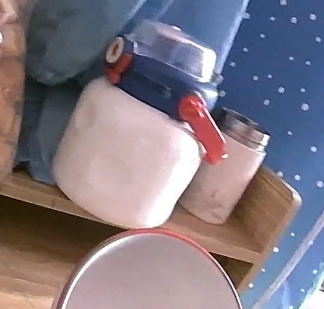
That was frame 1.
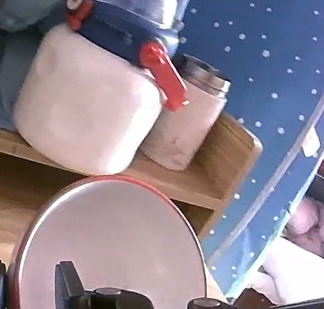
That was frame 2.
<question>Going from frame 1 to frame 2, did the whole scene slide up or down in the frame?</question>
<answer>up</answer>
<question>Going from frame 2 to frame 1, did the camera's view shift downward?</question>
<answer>no</answer>
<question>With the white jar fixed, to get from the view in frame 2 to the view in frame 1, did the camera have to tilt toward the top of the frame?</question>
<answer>yes</answer>
